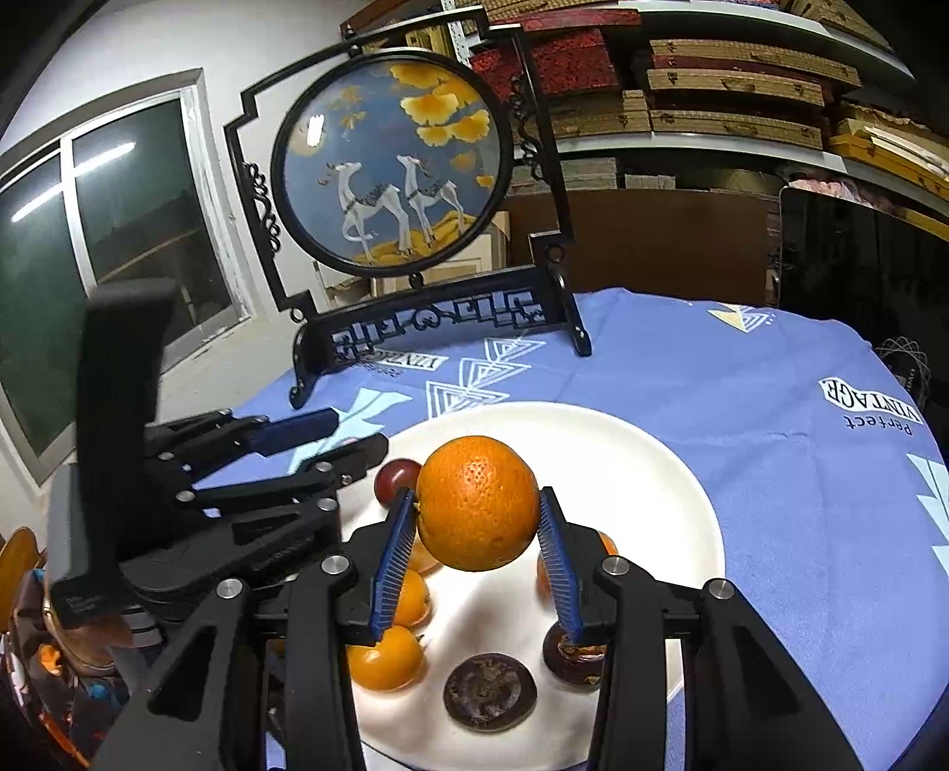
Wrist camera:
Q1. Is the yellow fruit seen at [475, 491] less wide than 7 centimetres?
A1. Yes.

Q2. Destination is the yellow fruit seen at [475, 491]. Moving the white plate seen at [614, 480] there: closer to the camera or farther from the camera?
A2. Closer.

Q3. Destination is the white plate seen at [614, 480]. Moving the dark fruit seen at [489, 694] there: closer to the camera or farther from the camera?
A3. Farther.

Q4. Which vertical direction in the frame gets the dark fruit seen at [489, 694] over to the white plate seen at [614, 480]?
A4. Up.

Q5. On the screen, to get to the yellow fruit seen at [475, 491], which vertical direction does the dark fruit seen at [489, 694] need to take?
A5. Up.

